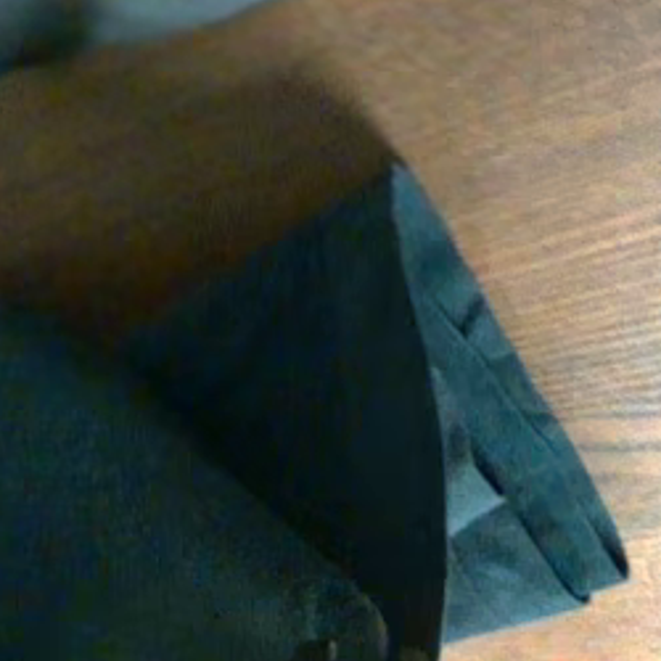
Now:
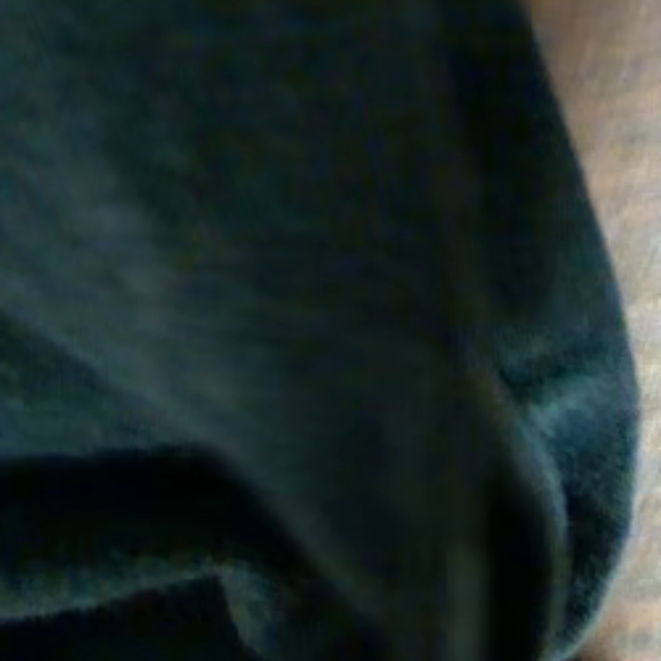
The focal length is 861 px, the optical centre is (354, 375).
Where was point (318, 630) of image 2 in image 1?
moved
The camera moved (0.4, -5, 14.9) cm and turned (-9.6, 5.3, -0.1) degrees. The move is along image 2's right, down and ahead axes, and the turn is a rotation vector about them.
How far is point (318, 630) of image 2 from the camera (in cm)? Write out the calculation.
In image 1: it moved, so can't triangulate
Estimated depth ≈ 8.6 cm
